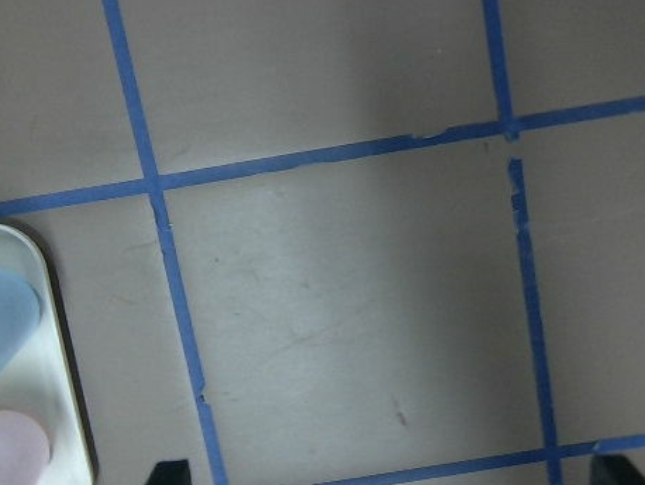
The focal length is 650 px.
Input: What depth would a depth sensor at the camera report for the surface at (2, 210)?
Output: 430 millimetres
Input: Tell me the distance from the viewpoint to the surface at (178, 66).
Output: 410 millimetres
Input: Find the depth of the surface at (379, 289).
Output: 440 millimetres
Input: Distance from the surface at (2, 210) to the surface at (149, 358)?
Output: 137 millimetres
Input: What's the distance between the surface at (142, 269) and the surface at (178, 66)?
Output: 135 millimetres
